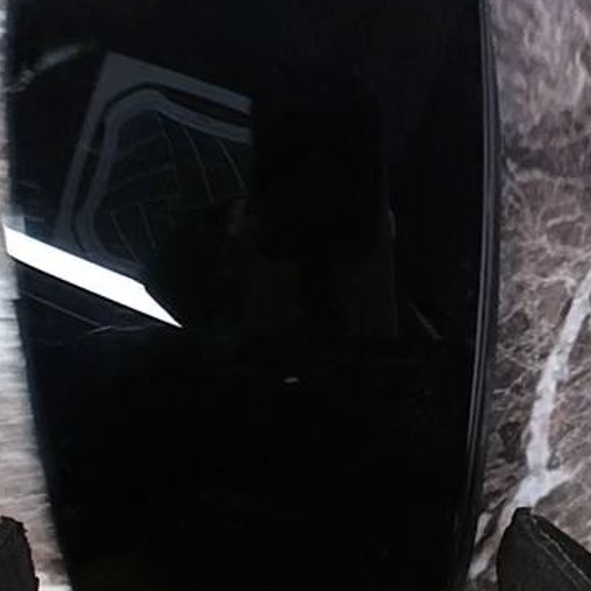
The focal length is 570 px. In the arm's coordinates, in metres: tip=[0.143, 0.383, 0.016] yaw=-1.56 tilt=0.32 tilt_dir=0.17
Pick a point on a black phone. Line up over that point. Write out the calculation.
Black phone: pixel (251, 224)
Spot straight below the gripper: (269, 552)
Error right in the image ≈ -0.001 m
Error up in the image ≈ 0.059 m
Image right, in the arm's axes = (cos(yaw), sin(yaw)) = (cos(-1.56), sin(-1.56)) = (0.011, -1.000)
Image up, in the arm's axes = (-sin(yaw), cos(yaw)) = (1.000, 0.011)
Move = error right * image right + error up * image up = -0.001 * (0.011, -1.000) + 0.059 * (1.000, 0.011) = (0.059, 0.002) m
Target = tip + move = (0.143, 0.383) + (0.059, 0.002) = (0.202, 0.385) m
Length of the move = sqrt(0.059^2 + 0.002^2) = 0.059 m
Already lined up (within 0.02 m)? 0.059 >= 0.02, so no
